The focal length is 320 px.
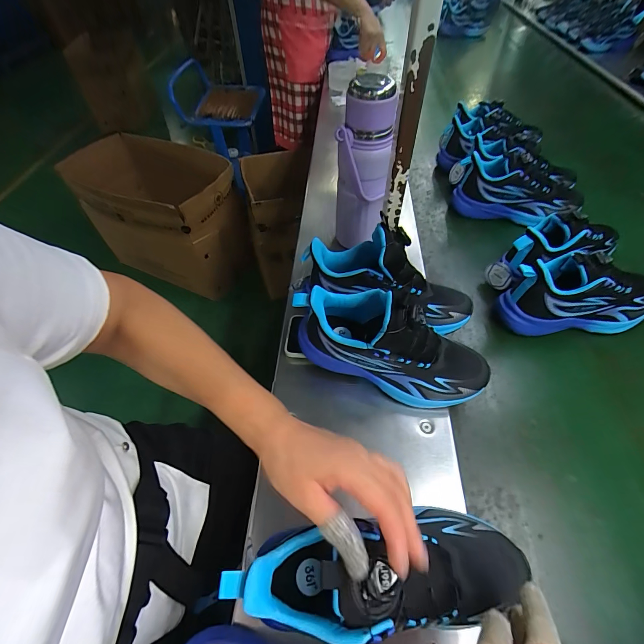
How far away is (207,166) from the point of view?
1.229 meters

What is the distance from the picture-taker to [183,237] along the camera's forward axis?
120.1cm

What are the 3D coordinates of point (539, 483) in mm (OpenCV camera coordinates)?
(263, 195, 390)

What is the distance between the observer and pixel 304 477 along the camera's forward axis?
0.788ft

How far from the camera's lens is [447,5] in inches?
65.16

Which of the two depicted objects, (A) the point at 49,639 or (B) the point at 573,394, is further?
(B) the point at 573,394

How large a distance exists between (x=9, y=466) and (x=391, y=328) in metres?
0.288

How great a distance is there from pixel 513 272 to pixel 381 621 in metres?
0.514

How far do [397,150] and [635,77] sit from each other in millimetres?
1337

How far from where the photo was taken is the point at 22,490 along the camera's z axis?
16.1 centimetres

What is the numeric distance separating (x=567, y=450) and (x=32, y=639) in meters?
0.522

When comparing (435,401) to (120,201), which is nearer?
(435,401)

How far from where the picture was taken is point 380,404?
17.83 inches

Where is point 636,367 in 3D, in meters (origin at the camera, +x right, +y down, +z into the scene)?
(0.468, 0.067, 0.480)

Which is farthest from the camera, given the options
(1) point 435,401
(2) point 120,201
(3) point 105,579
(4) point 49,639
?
(2) point 120,201

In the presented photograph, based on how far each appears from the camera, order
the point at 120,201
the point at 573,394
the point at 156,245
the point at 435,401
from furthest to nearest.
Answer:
the point at 156,245 > the point at 120,201 > the point at 573,394 > the point at 435,401

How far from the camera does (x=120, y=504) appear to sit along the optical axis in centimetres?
27.9

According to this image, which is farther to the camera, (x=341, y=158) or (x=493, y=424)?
(x=341, y=158)

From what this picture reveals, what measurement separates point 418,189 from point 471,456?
62.3 cm

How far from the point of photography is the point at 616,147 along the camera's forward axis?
79.1cm

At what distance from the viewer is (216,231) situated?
1260mm

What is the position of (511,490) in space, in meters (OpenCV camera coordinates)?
(0.226, 0.201, 0.385)

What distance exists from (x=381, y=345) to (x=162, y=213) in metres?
1.048
